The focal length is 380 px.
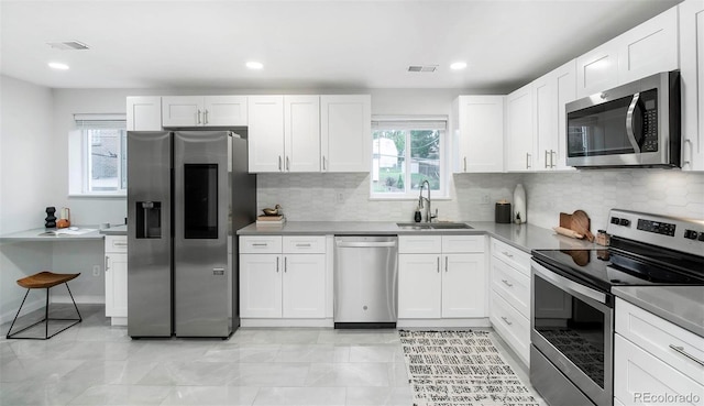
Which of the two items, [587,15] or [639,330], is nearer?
[639,330]

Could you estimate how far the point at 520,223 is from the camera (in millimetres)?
3936

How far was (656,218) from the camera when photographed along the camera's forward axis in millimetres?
2213

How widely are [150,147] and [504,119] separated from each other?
330cm

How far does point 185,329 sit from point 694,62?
380 centimetres

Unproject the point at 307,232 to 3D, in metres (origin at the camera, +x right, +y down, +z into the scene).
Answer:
(-0.41, 0.27, 3.48)

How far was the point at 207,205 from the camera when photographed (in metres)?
3.27

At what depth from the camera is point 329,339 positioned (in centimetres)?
332

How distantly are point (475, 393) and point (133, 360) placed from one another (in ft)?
8.35

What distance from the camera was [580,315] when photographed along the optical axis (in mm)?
1910

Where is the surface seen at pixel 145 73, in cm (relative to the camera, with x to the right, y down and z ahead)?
(-193, -122, 355)

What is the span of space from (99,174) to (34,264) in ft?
3.75

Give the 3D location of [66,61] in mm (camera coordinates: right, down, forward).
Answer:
(-2440, -1213, 3236)

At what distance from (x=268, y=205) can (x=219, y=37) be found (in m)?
1.91

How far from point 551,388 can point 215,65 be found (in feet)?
11.3

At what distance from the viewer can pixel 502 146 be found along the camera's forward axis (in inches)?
149

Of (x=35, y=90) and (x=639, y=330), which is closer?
(x=639, y=330)

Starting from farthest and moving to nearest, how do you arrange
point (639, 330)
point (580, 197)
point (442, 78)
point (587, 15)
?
1. point (442, 78)
2. point (580, 197)
3. point (587, 15)
4. point (639, 330)

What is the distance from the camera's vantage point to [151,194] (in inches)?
129

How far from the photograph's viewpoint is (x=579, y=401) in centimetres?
192

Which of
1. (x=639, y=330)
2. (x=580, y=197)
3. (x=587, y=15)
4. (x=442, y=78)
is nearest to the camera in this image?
(x=639, y=330)

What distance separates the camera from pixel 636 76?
6.59ft

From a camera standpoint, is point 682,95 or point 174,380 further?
point 174,380
